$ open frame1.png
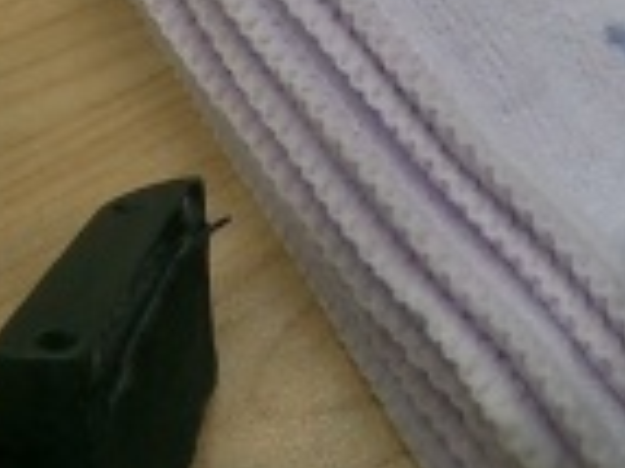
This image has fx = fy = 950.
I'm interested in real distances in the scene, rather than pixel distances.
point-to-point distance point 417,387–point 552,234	1.1 inches
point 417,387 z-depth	4.1 inches
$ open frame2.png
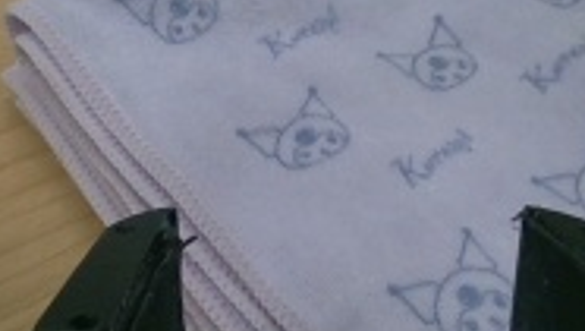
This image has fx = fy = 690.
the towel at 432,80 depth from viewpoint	8.0 inches
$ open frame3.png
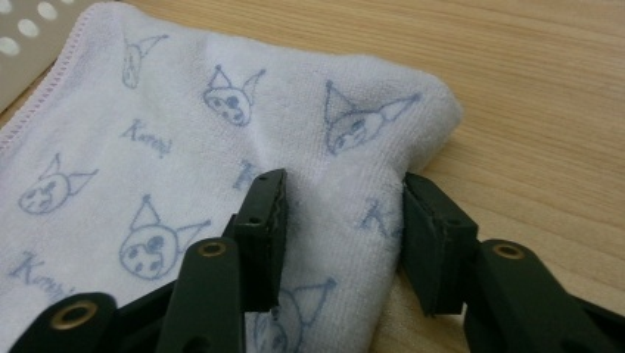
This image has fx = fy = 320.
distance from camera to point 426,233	2.8 inches
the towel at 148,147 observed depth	4.6 inches
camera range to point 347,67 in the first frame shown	4.1 inches
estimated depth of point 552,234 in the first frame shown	3.3 inches
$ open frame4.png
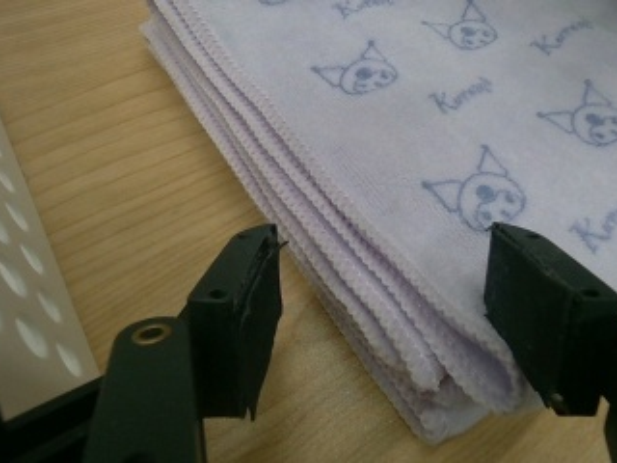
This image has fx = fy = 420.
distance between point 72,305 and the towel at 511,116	5.9 inches
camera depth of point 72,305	5.0 inches
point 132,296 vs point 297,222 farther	Point 132,296
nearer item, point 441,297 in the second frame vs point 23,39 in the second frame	Point 441,297 in the second frame
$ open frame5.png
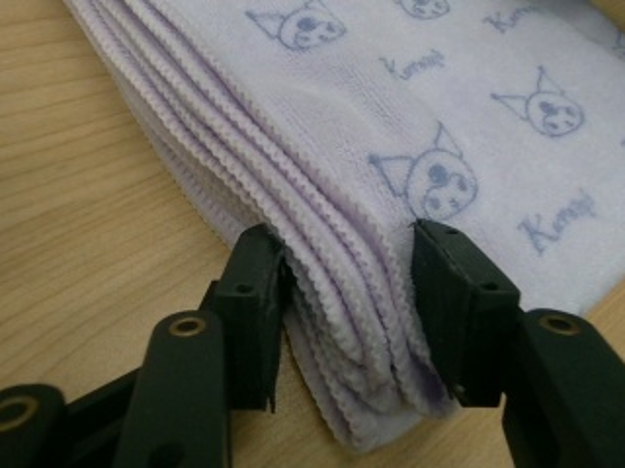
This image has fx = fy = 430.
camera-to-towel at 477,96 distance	4.7 inches
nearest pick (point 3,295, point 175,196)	Point 3,295
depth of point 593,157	4.6 inches
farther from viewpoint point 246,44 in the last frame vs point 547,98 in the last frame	Point 547,98 in the last frame
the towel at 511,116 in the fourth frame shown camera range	5.3 inches
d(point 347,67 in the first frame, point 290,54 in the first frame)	0.3 inches
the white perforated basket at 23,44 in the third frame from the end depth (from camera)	7.2 inches
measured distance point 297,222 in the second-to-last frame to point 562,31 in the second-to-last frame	5.2 inches
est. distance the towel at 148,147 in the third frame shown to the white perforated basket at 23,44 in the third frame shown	5.6 inches
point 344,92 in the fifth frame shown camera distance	4.1 inches
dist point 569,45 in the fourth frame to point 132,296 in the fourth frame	7.0 inches
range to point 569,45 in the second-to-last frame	5.9 inches
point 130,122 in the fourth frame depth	6.5 inches
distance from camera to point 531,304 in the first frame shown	3.4 inches
